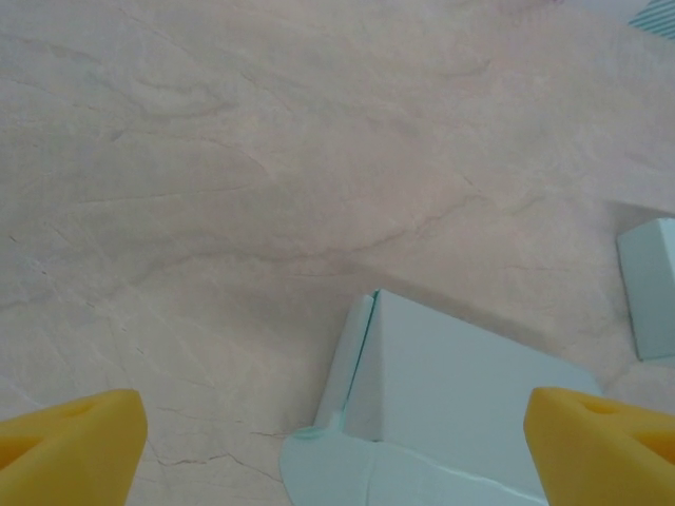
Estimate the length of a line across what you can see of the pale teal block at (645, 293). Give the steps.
True size: about 10.3 cm
Opposite edges: (645, 224), (645, 358)
Size in pixels = 358 - 224 = 134 px
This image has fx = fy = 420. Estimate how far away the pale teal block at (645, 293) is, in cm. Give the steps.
Depth = focal length * true size / size in pixels = 420 * 10.3 / 134 = 32.3 cm
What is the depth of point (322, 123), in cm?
31.5
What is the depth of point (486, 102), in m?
0.36
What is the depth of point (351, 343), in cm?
24.7
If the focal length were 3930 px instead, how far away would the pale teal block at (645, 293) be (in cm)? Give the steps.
Depth = focal length * true size / size in pixels = 3930 * 10.3 / 134 = 302.1 cm
